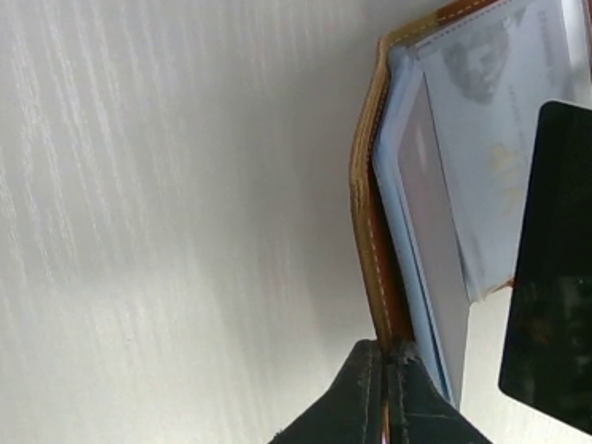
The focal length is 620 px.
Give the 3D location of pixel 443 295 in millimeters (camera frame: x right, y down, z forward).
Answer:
(38, 19, 157)

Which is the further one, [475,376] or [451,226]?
[475,376]

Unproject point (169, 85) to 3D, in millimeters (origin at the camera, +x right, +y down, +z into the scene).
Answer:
(-32, -35, 172)

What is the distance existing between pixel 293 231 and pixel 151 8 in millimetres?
72

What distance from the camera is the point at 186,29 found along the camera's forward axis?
6.68 inches

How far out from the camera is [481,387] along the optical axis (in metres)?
0.24

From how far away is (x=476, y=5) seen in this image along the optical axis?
0.19 m

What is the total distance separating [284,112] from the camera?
18.4 cm

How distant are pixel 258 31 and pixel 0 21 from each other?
0.06 meters

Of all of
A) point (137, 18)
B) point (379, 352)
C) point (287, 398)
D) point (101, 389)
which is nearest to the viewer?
point (379, 352)

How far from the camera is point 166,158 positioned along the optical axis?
0.582ft

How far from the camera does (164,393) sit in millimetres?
197

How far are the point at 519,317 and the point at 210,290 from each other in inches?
3.63

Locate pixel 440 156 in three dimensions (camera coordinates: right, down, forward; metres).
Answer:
(0.045, -0.020, 0.191)

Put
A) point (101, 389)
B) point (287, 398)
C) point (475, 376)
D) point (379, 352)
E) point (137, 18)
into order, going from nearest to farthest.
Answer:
1. point (379, 352)
2. point (137, 18)
3. point (101, 389)
4. point (287, 398)
5. point (475, 376)

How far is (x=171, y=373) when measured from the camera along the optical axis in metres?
0.20

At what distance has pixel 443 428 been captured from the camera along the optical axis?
0.09m

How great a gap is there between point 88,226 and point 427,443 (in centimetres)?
12.3

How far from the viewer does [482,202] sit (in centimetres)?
20.2

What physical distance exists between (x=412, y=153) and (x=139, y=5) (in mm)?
77

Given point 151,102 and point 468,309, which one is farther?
point 468,309

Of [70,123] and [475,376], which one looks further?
[475,376]

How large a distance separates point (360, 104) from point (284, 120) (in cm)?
2.4
